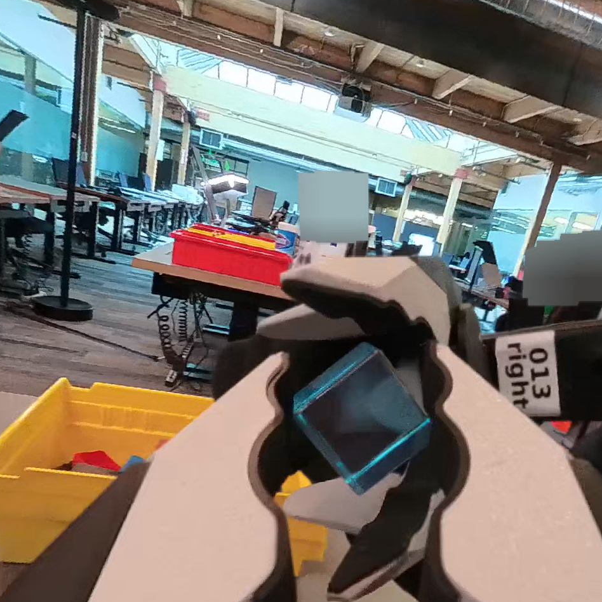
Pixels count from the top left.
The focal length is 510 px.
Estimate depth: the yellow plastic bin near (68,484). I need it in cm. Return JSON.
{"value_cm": 41.7}
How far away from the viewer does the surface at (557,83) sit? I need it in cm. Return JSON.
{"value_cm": 439.2}
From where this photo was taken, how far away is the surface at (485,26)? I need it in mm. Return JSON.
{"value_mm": 4247}
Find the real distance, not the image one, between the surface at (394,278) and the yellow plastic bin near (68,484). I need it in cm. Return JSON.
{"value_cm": 37.9}
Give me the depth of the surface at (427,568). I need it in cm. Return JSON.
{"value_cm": 6.7}
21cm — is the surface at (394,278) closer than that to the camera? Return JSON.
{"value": true}
